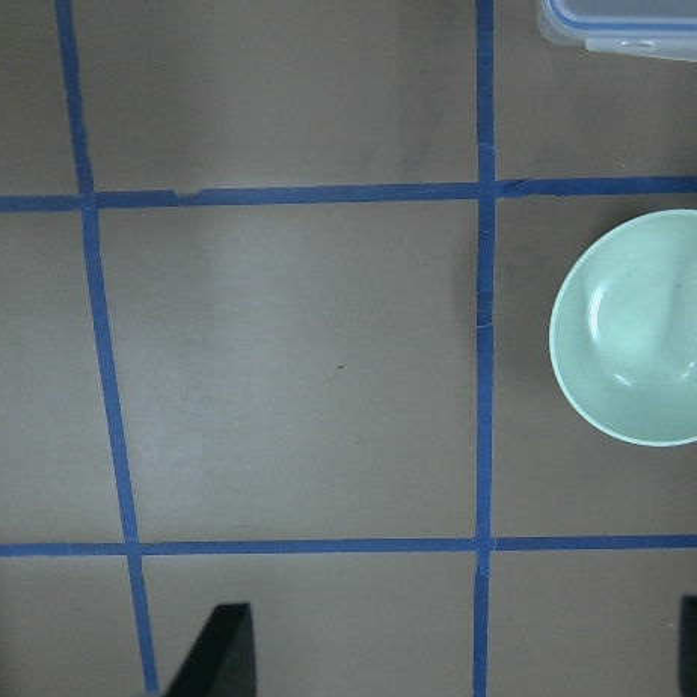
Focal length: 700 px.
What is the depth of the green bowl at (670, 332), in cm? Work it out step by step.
Actual size ≈ 13.5 cm
Edges: (670, 210), (670, 445)
Size in pixels = 445 - 210 = 235 px
Depth = focal length × actual size / size in pixels = 700 × 13.5 / 235 = 40.2 cm
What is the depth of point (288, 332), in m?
0.452
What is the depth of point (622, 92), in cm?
41.1
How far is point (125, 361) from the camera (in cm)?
45.7
